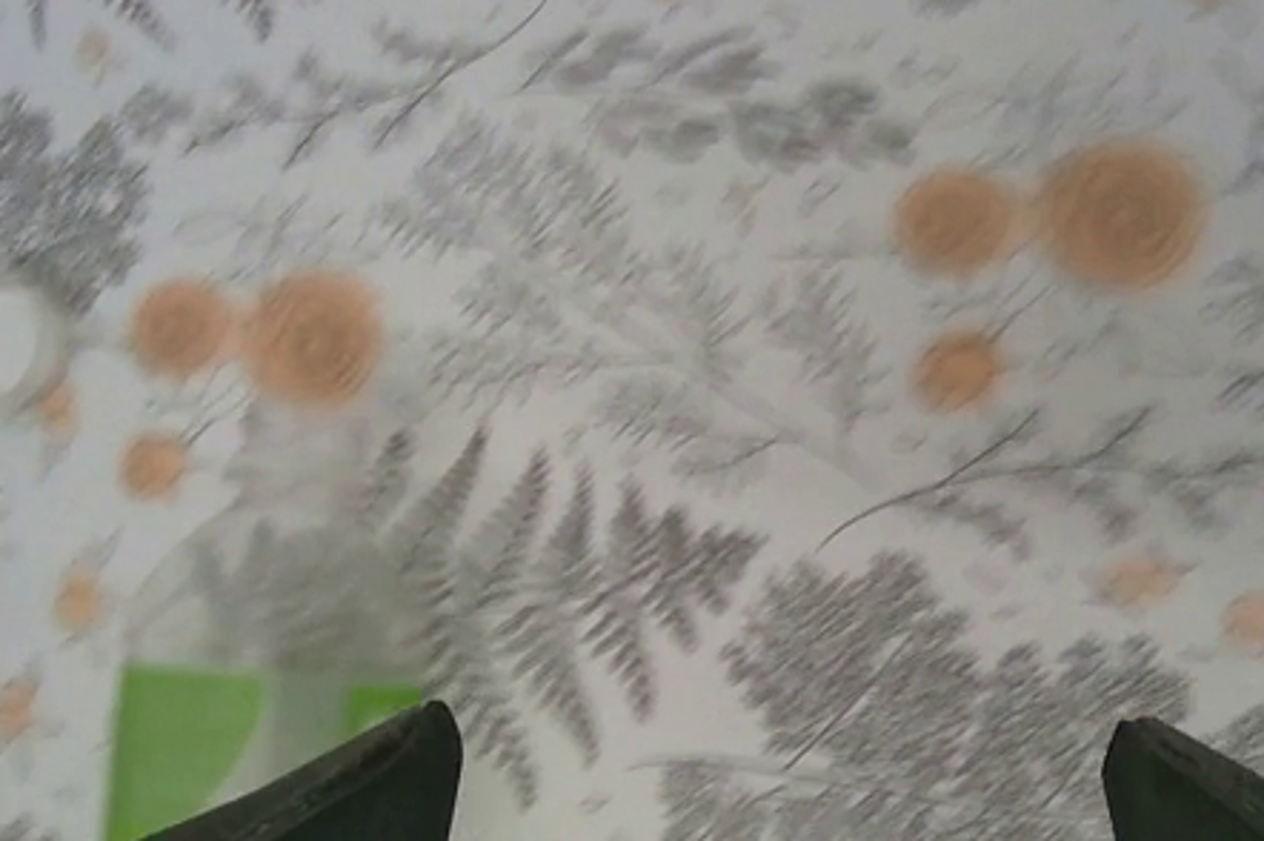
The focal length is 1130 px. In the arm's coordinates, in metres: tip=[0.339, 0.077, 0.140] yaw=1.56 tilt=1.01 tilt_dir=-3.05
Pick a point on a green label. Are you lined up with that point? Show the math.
Green label: at (198, 736)
Going straight down, the gripper lands at: (869, 737)
Error right in the image ~ -0.138 m
Error up in the image ~ 0.000 m
Image right, in the arm's axes = (cos(yaw), sin(yaw)) = (cos(1.56), sin(1.56)) = (0.011, 1.000)
Image up, in the arm's axes = (-sin(yaw), cos(yaw)) = (-1.000, 0.011)
Move = error right * image right + error up * image up = -0.138 * (0.011, 1.000) + 0.000 * (-1.000, 0.011) = (-0.002, -0.138) m
Target = tip + move = (0.339, 0.077) + (-0.002, -0.138) = (0.337, -0.061) m
Length of the move = sqrt((-0.002)**2 + (-0.138)**2) = 0.138 m
Lined up (within 0.02 m)? 0.138 >= 0.02, so no
